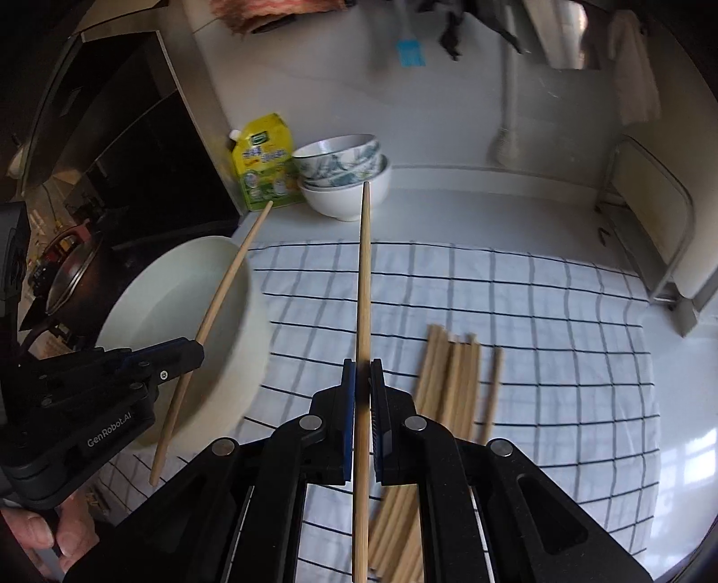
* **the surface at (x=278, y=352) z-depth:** 27.5 cm
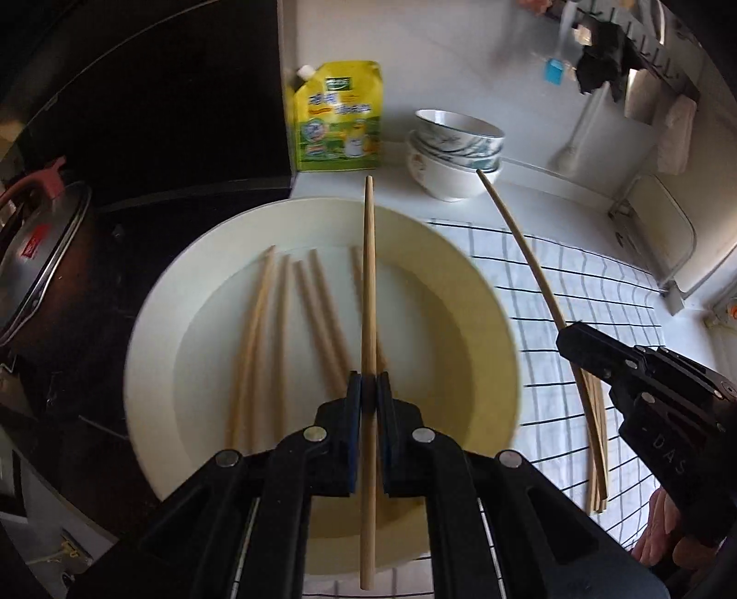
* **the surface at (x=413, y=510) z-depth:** 15.7 cm
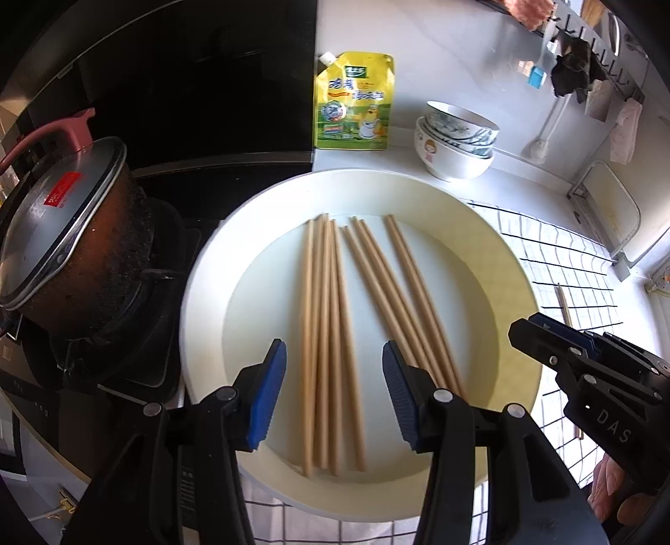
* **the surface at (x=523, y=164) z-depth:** 38.2 cm
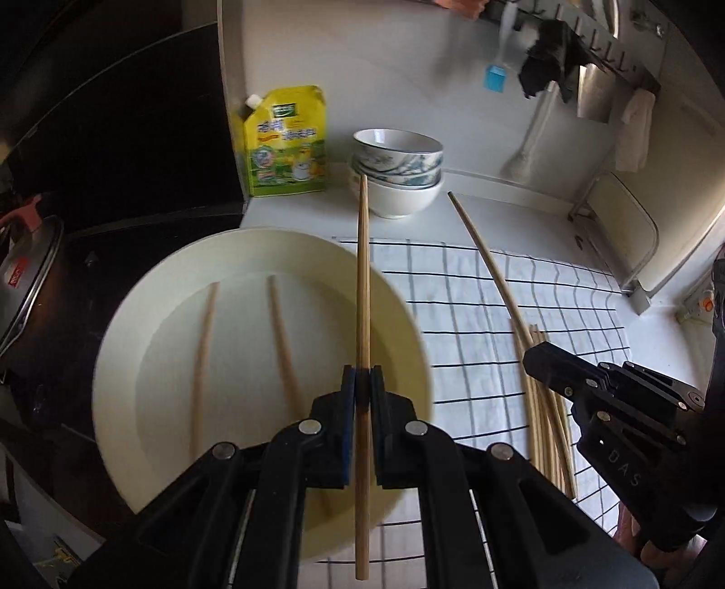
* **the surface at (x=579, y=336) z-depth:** 29.3 cm
